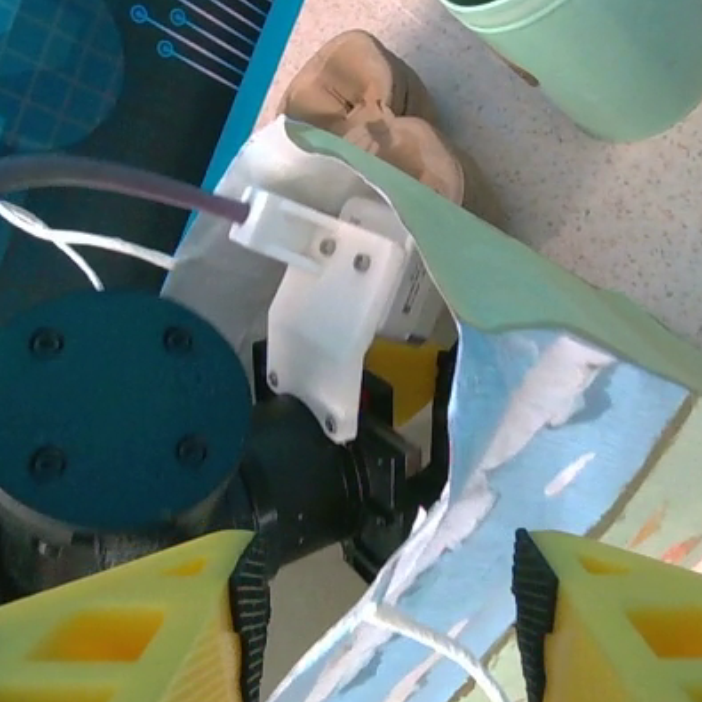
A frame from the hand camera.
For the fingertips to be even with the mint-green cup, the arm must advance 312 millimetres.
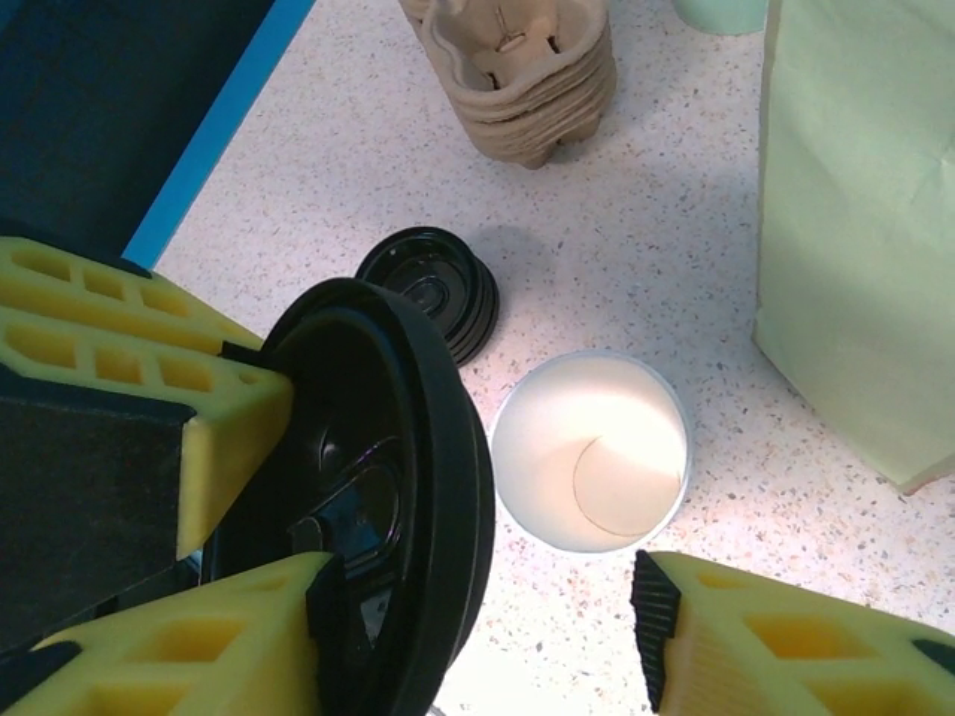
For the fingertips to be even with the black lid near (426, 264), the arm must advance 314 millimetres.
